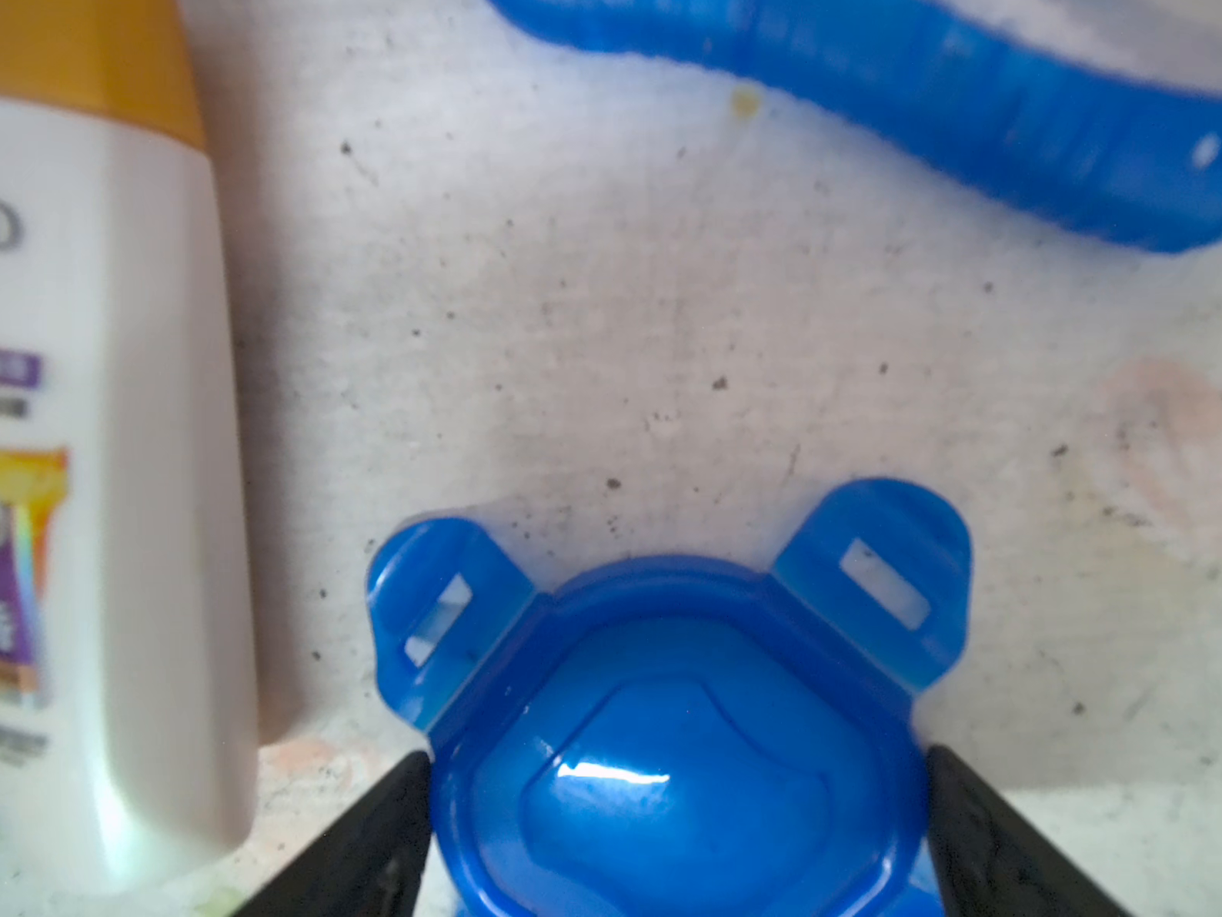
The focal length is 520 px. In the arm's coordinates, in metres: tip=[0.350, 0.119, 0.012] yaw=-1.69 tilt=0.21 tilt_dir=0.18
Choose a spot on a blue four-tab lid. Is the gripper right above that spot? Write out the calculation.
Blue four-tab lid: at (667, 697)
Going straight down, the gripper lands at: (676, 771)
Error right in the image ≈ -0.001 m
Error up in the image ≈ 0.021 m
Image right, in the arm's axes = (cos(yaw), sin(yaw)) = (cos(-1.69), sin(-1.69)) = (-0.119, -0.993)
Image up, in the arm's axes = (-sin(yaw), cos(yaw)) = (0.993, -0.119)
Move = error right · image right + error up · image up = -0.001 · (-0.119, -0.993) + 0.021 · (0.993, -0.119) = (0.021, -0.002) m
Goal = tip + move = (0.350, 0.119) + (0.021, -0.002) = (0.371, 0.117) m
Distance to move = √(0.021² + (-0.002)²) = 0.021 m
Lined up (within 0.02 m)? 0.021 ≥ 0.02, so no
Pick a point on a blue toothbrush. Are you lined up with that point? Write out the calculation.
Blue toothbrush: at (948, 121)
Going straight down, the gripper lands at: (676, 771)
Error right in the image ≈ 0.033 m
Error up in the image ≈ 0.097 m
Image right, in the arm's axes = (cos(yaw), sin(yaw)) = (cos(-1.69), sin(-1.69)) = (-0.119, -0.993)
Image up, in the arm's axes = (-sin(yaw), cos(yaw)) = (0.993, -0.119)
Move = error right · image right + error up · image up = 0.033 · (-0.119, -0.993) + 0.097 · (0.993, -0.119) = (0.092, -0.044) m
Goal = tip + move = (0.350, 0.119) + (0.092, -0.044) = (0.442, 0.075) m
Distance to move = √(0.092² + (-0.044)²) = 0.102 m
Lined up (within 0.02 m)? 0.102 ≥ 0.02, so no
